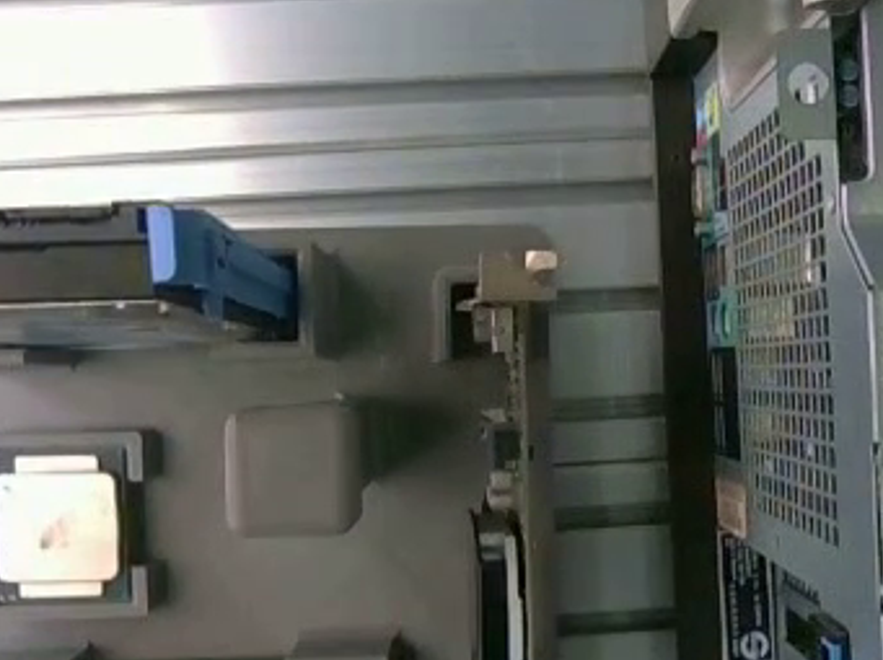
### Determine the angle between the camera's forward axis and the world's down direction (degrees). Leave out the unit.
5

